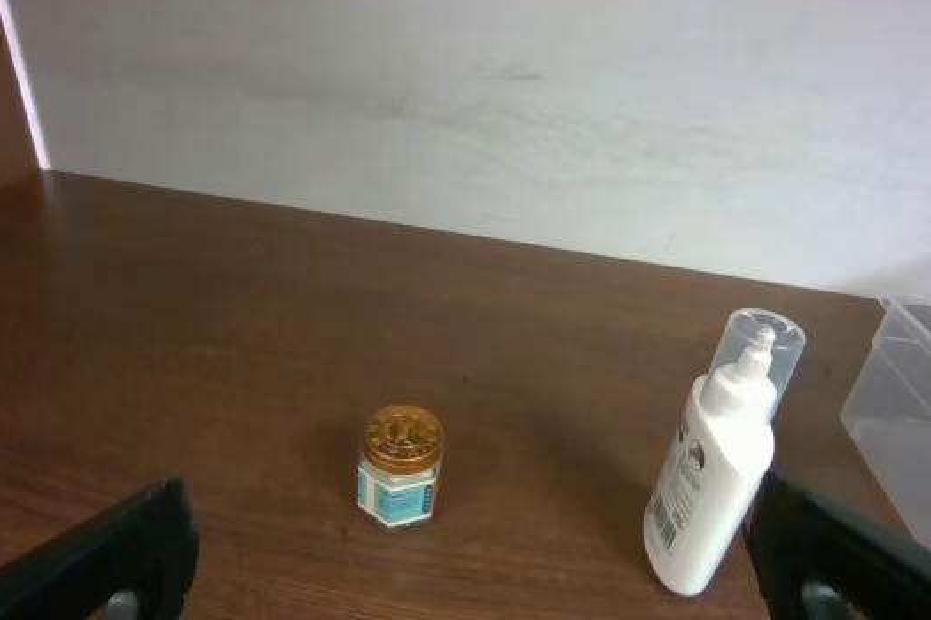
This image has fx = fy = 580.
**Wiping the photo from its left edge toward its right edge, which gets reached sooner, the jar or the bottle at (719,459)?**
the jar

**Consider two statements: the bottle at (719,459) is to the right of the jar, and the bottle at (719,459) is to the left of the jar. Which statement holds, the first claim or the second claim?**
the first claim

